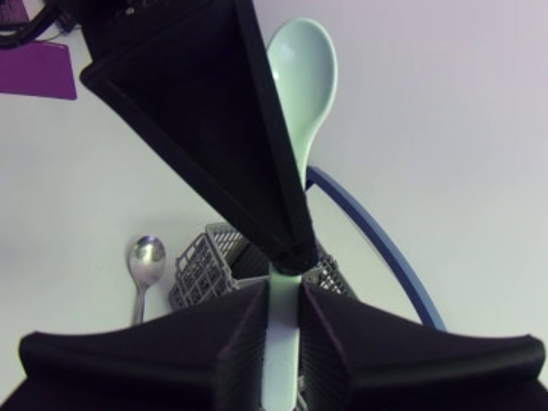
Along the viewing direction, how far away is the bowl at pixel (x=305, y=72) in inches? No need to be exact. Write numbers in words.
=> Four inches.
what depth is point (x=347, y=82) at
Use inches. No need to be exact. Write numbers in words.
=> Thirty-one inches.
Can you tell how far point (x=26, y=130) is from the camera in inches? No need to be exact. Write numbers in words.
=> Sixteen inches.
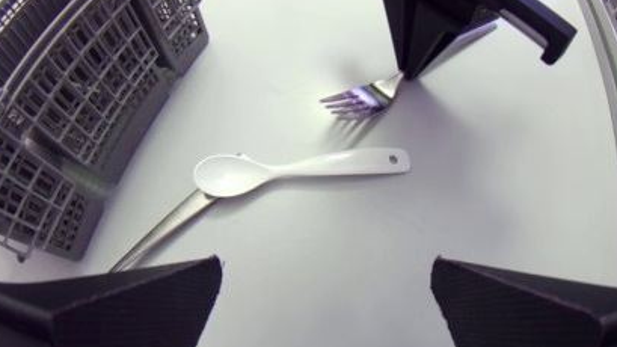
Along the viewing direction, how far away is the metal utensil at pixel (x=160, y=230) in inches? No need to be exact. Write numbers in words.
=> Eight inches.
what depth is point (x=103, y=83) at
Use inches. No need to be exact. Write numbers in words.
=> Seven inches.
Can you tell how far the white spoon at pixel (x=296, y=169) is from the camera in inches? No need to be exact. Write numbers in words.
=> Eight inches.
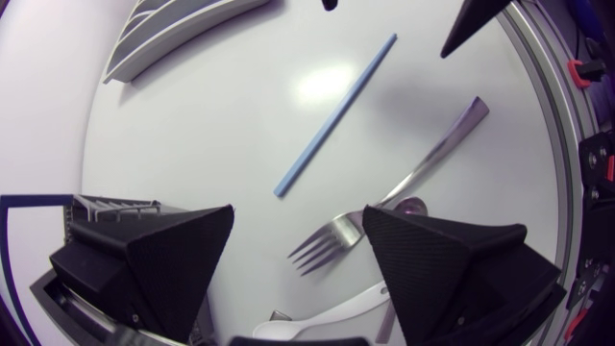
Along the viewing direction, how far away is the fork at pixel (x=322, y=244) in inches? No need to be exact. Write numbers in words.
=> Six inches.
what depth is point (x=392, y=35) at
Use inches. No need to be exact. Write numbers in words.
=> Six inches.
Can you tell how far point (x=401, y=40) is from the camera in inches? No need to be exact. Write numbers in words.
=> Six inches.
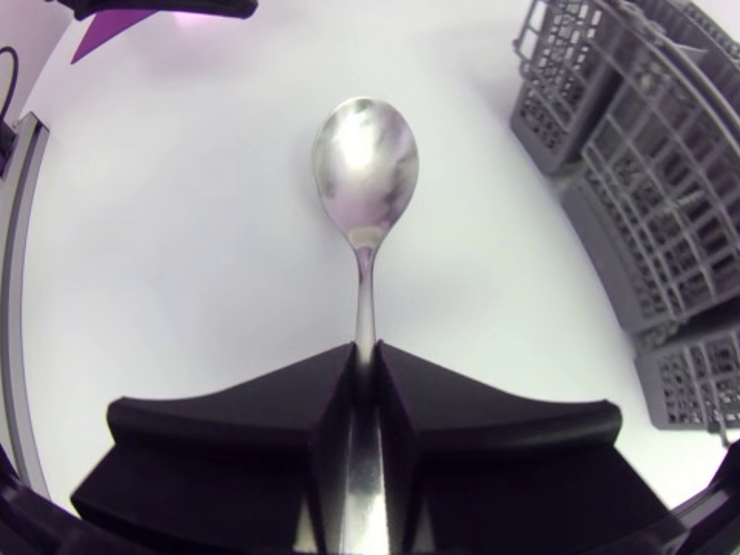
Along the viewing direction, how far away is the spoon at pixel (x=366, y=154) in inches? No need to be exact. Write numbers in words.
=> Five inches.
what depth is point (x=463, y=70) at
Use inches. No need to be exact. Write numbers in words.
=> Eight inches.
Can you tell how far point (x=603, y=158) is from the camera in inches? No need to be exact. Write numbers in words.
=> Five inches.
